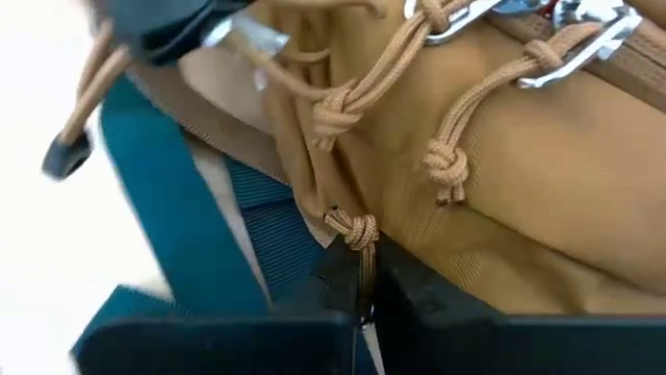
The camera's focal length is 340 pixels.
what is distance of the spot at column 571, row 142 to the camera
Report lengths in inches. Tell me briefly. Answer: 3.2 in, roughly.
what is distance of the spot at column 202, row 254 to the camera
Report lengths in inches. Tell me briefly. Answer: 4.6 in, roughly.
what is distance of the spot at column 263, row 242 to the camera
Report lengths in inches. Tell me briefly. Answer: 4.9 in, roughly.
